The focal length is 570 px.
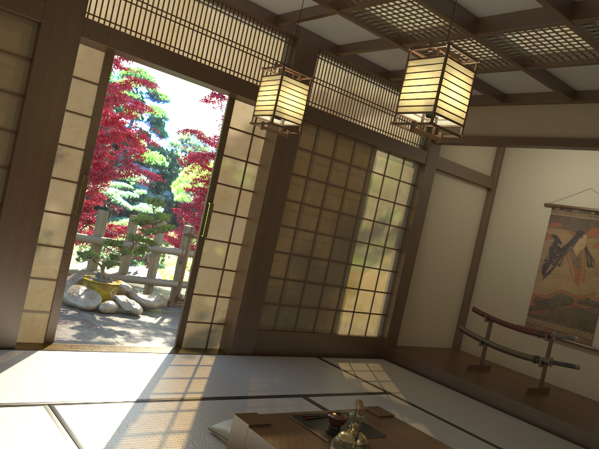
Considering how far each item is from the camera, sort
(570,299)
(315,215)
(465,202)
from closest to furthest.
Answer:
(315,215), (570,299), (465,202)

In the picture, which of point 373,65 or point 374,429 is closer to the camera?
point 374,429

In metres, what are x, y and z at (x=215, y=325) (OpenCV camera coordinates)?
(-0.77, 0.92, 5.21)

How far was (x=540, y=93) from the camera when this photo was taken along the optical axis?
5461mm

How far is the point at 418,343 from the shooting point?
22.5ft

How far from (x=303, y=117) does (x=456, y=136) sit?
45.7 inches

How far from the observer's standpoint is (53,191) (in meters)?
4.19

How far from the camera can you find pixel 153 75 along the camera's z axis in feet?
35.6

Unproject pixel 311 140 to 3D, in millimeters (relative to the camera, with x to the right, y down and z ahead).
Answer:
(111, -798, 5457)

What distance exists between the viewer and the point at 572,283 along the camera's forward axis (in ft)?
20.7

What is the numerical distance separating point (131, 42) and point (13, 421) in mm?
2687

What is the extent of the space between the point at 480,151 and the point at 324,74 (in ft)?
8.68

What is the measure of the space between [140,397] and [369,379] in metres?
2.41

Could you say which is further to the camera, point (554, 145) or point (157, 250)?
point (157, 250)

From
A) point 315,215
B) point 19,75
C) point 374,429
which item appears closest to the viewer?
point 374,429

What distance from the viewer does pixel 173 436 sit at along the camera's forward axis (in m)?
3.11

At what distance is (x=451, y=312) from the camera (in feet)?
23.5

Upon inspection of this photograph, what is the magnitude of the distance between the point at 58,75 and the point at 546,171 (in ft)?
17.8

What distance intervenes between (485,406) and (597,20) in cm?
339

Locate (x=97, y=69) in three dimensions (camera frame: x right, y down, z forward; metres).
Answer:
(-1.50, -1.15, 4.27)

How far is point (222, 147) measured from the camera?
16.4 ft

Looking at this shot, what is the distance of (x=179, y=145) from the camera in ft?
36.8

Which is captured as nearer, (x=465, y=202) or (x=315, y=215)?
(x=315, y=215)
